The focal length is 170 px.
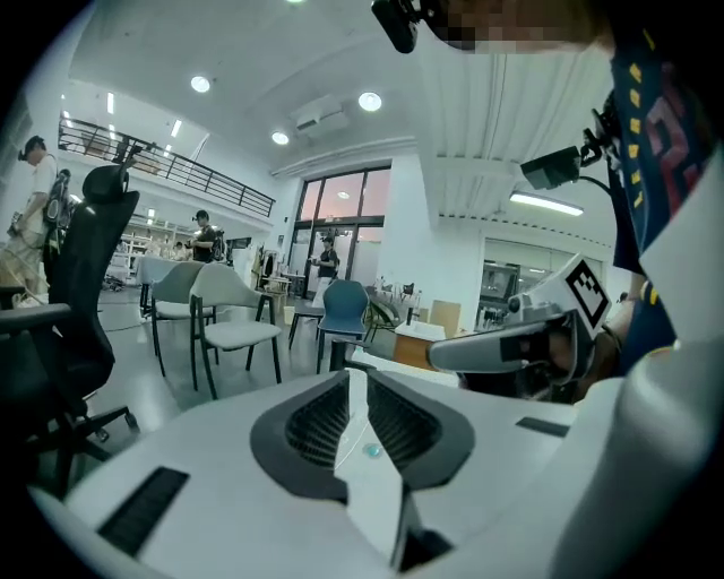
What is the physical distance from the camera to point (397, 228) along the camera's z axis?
3.817 metres

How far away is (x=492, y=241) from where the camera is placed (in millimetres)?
3114

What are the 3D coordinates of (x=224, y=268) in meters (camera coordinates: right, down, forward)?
(-0.885, -0.123, 0.940)

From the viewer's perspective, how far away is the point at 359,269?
459.3 cm

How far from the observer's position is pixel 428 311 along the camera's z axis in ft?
11.519

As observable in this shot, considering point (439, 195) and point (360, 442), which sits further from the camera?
point (439, 195)

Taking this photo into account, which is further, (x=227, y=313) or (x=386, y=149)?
(x=386, y=149)

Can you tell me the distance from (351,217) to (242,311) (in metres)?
3.642

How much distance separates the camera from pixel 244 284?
1054 millimetres

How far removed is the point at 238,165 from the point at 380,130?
4.588 metres

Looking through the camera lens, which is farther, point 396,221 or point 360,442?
point 396,221

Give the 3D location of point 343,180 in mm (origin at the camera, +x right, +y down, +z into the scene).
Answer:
(-531, -3430, 4909)

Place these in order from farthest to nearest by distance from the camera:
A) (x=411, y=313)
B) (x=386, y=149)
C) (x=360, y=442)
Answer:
(x=386, y=149)
(x=411, y=313)
(x=360, y=442)

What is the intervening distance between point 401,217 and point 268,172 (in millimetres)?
5251

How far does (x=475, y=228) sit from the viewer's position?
316.5 cm

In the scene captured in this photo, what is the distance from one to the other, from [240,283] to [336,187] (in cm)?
509.0

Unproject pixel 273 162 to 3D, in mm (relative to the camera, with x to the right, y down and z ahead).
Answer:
(-3215, -4654, 5073)

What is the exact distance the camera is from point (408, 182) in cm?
373.7

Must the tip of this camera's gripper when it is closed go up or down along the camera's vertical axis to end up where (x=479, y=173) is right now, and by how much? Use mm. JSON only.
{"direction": "up", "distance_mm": 1480}

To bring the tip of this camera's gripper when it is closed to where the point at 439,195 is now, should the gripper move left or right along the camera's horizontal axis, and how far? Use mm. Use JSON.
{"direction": "right", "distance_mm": 1351}

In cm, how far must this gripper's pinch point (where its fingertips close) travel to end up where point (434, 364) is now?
5.9

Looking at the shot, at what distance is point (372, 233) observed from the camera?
4.465m

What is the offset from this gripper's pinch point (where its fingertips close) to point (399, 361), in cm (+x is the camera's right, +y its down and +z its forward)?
(31.8, 55.2, 119.6)

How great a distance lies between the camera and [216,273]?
88.5 cm

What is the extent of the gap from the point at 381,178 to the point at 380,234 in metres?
1.784

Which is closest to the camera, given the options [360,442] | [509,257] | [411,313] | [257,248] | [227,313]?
[360,442]

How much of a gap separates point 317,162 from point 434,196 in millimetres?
4370
